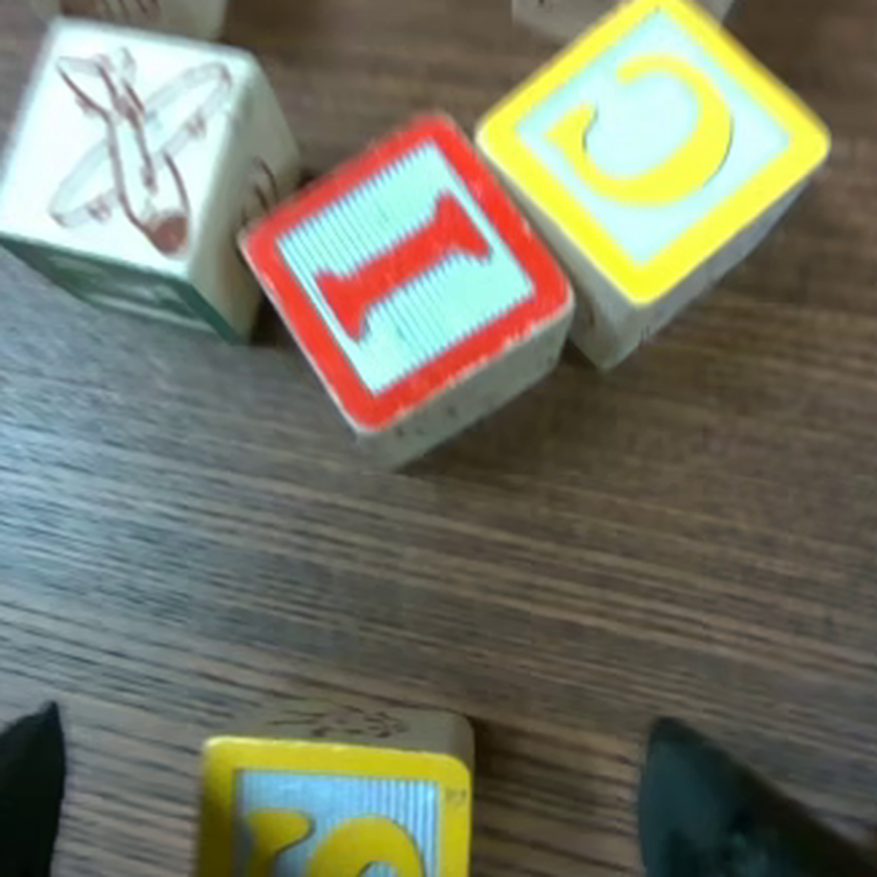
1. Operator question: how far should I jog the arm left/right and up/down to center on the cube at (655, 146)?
Right by 1.4 inches, then up by 2.4 inches
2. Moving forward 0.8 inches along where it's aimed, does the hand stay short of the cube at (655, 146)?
Yes
